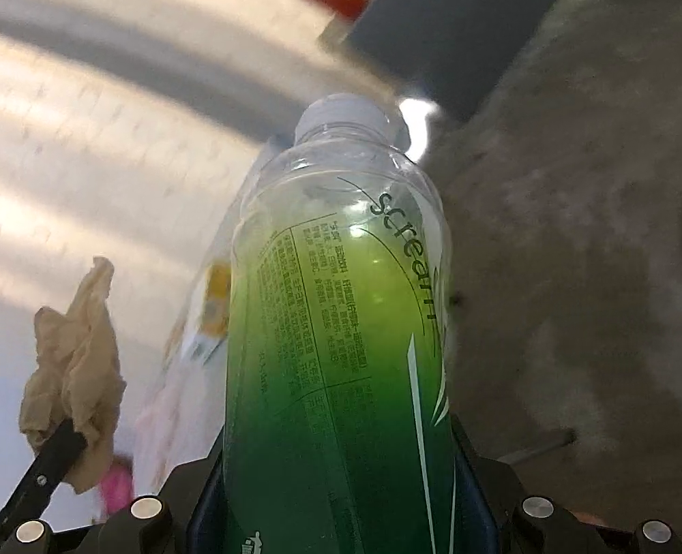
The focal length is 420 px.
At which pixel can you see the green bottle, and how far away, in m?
(342, 421), 0.081 m

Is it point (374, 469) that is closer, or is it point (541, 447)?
point (374, 469)

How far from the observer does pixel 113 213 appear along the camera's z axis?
1187 mm

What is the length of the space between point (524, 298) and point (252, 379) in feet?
2.293

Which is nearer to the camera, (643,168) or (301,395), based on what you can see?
(301,395)

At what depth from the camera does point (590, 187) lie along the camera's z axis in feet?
2.136

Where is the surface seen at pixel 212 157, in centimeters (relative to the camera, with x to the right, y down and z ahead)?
(-39.3, -37.6, 122.4)

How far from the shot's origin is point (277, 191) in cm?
11.3

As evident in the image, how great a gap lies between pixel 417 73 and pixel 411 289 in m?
1.018

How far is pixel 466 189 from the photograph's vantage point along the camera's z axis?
0.957 metres

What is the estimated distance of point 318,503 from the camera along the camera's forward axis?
73 mm

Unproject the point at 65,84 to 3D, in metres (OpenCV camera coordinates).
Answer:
(-0.806, -0.595, 0.951)

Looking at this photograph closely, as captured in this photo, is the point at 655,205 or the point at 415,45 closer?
the point at 655,205

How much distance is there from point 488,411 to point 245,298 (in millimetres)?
665

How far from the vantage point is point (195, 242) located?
1326mm

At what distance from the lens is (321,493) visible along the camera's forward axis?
0.242ft

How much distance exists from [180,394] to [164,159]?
89.3 centimetres

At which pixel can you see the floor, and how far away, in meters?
(608, 284), 0.563 meters

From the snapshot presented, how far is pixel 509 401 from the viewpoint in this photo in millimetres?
639
